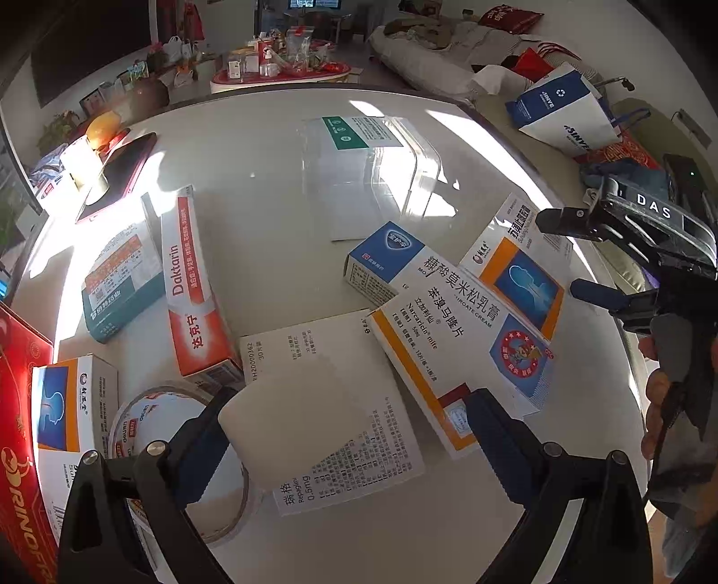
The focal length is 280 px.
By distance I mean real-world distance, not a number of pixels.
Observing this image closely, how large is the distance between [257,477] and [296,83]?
55.1cm

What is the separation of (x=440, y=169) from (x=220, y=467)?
0.316 metres

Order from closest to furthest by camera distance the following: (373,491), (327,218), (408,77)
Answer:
1. (373,491)
2. (327,218)
3. (408,77)

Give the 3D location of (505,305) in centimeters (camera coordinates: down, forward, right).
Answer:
(-0.3, 14.7, 8.9)

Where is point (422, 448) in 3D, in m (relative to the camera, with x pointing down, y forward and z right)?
(0.074, 0.132, 0.036)

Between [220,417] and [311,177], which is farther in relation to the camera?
[311,177]

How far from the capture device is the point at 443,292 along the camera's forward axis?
0.475 ft

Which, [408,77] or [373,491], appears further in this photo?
[408,77]

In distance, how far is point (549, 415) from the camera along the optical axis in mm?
146

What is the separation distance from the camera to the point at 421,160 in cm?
13.9

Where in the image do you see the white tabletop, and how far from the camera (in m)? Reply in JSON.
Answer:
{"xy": [278, 189], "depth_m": 0.211}

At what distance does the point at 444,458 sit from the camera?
12.9cm

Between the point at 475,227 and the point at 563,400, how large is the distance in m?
0.161

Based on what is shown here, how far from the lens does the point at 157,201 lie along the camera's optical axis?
0.194 m

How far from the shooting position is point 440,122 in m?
0.331

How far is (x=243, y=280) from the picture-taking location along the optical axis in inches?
6.54

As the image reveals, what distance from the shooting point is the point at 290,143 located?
0.818 ft

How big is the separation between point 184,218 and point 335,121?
11.3cm
